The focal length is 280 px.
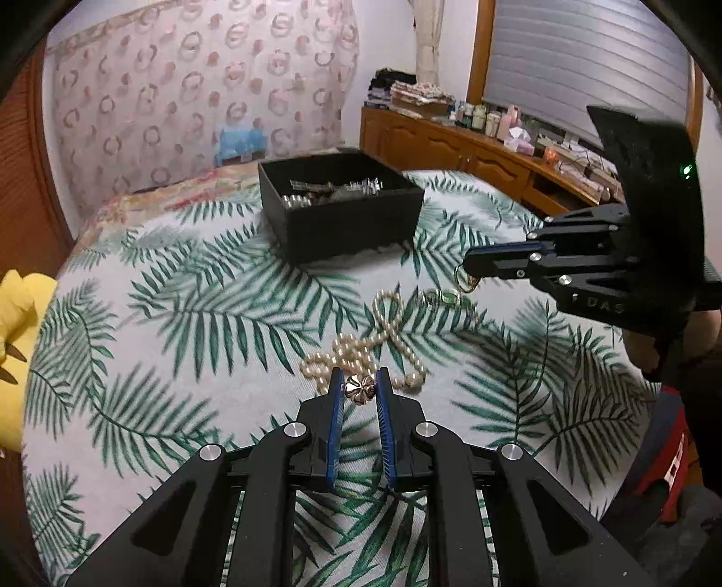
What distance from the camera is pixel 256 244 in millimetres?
246

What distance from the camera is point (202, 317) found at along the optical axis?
0.183 m

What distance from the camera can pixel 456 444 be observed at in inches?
2.74

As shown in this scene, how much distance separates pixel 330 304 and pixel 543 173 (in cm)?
125.1

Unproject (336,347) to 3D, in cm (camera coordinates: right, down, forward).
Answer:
(-1.5, 2.6, 17.5)

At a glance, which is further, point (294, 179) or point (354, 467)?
point (294, 179)

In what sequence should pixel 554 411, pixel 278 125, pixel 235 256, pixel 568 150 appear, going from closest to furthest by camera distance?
pixel 554 411 → pixel 235 256 → pixel 568 150 → pixel 278 125

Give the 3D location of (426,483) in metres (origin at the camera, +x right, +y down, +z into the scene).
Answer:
(0.018, 0.049, 0.065)

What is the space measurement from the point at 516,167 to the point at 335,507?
4.611ft

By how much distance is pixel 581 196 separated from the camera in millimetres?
806

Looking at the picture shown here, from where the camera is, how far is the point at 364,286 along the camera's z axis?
0.720 ft

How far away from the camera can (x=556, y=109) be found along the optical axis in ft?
3.260

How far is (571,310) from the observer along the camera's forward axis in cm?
11.7

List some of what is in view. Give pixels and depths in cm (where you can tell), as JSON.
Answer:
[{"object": "wooden cabinet", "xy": [451, 145], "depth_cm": 131.2}, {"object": "cloth", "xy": [181, 316], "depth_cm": 18.1}, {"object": "hoop", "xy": [465, 277]}, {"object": "small green ring", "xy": [449, 296]}, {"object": "black box", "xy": [343, 226], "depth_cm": 22.0}, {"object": "tangled pearl necklace", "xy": [361, 348]}]

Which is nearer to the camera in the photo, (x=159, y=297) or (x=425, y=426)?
(x=425, y=426)

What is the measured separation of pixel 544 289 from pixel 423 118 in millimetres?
1775

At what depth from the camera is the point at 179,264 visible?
0.221 meters

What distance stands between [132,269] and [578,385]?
42.6 centimetres
